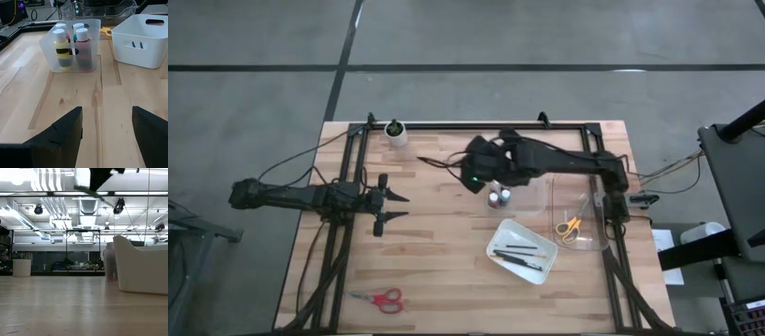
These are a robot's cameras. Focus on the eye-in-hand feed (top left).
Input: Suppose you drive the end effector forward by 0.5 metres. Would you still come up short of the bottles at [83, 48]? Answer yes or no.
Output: No.
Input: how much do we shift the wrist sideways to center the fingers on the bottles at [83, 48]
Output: With respect to the gripper tips, the lateral displacement of the bottles at [83, 48] is 0.035 metres to the left.
